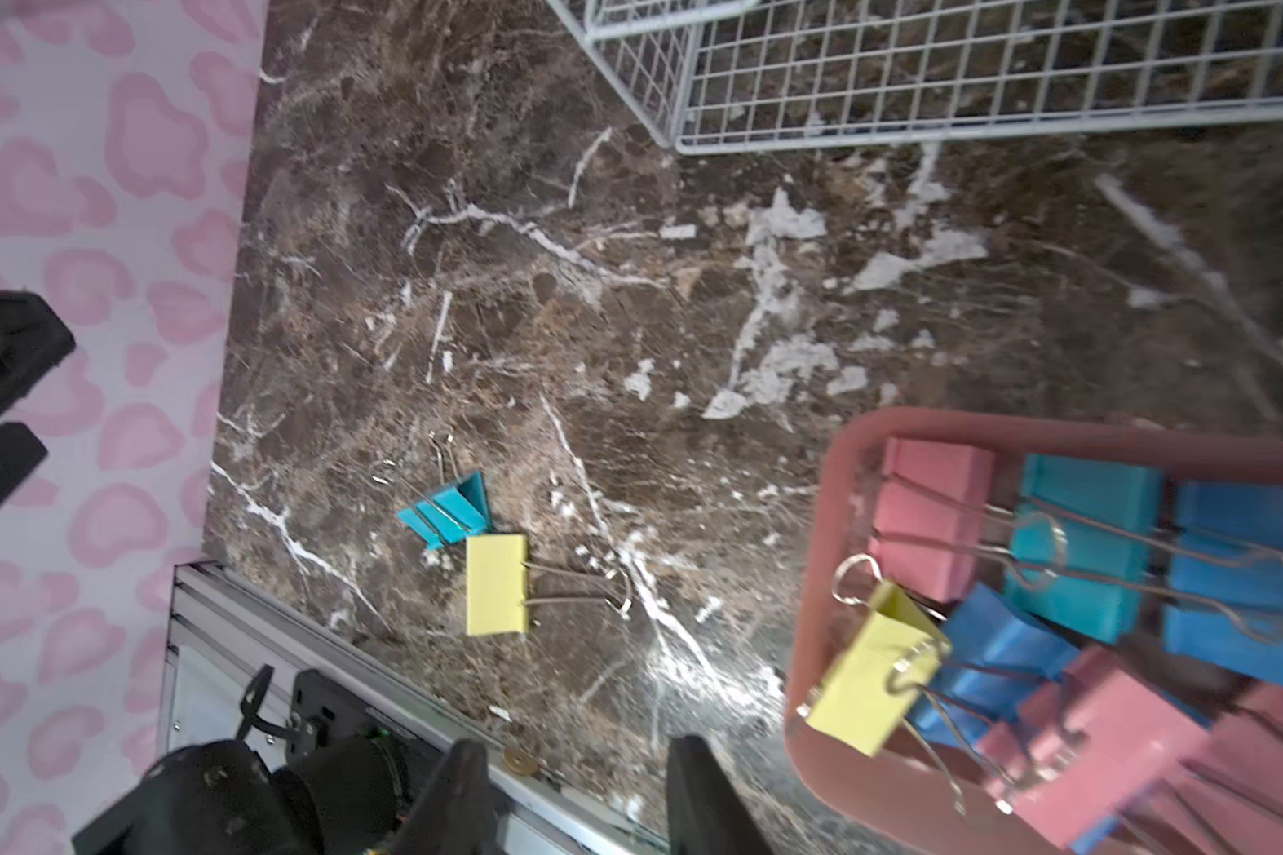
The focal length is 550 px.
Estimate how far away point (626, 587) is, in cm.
27.9
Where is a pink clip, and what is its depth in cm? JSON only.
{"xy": [1126, 737], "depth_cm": 15.2}
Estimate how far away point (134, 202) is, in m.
0.459
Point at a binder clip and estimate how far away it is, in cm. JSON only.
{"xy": [502, 604], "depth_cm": 30.2}
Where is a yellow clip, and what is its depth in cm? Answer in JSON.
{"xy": [855, 710], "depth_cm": 19.3}
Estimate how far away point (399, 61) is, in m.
0.384
